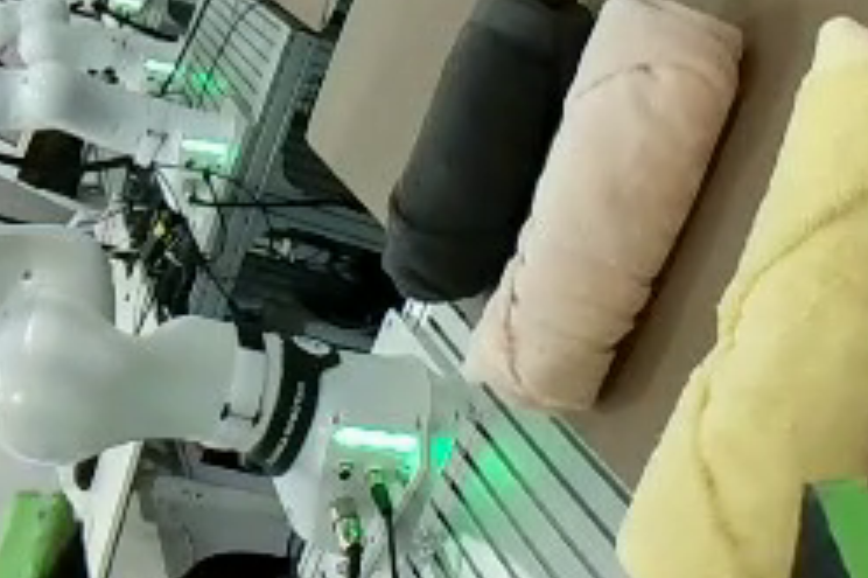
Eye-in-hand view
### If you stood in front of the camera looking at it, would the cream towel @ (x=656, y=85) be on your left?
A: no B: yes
B: yes

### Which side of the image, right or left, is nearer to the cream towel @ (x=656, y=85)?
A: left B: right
B: right

